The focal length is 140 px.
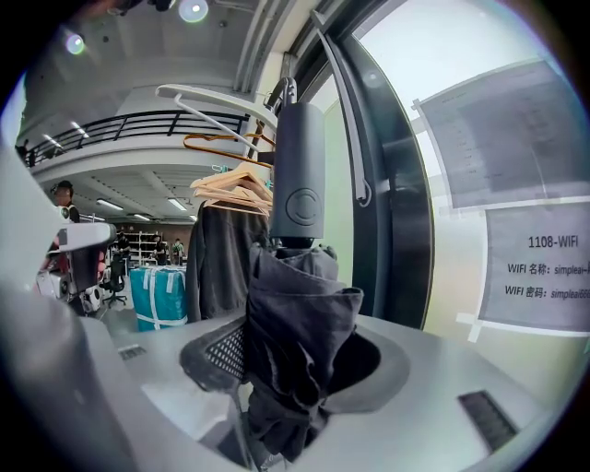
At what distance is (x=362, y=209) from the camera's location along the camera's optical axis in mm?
322

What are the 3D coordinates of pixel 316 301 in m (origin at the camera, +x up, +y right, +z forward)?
(-0.031, 0.010, 0.066)

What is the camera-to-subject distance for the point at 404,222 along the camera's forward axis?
0.286 meters

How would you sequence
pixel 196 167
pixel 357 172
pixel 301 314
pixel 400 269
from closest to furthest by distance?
1. pixel 301 314
2. pixel 400 269
3. pixel 357 172
4. pixel 196 167

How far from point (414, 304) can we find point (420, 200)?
24.0cm

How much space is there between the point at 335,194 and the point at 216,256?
24.51 inches

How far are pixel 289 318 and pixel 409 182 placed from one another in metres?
0.389

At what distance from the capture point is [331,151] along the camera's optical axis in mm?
580

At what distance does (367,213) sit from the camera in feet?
1.023

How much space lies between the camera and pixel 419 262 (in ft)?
0.817

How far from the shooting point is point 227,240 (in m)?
0.680

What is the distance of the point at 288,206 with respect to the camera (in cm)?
8.4

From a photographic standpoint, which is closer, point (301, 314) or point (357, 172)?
point (301, 314)

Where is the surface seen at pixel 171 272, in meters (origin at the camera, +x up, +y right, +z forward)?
(-0.274, -1.031, 0.919)

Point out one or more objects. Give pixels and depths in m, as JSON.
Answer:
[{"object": "folded umbrella", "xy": [297, 324], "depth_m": 0.069}]

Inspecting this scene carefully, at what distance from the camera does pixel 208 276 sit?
60.0 cm

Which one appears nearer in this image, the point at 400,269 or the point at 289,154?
the point at 289,154
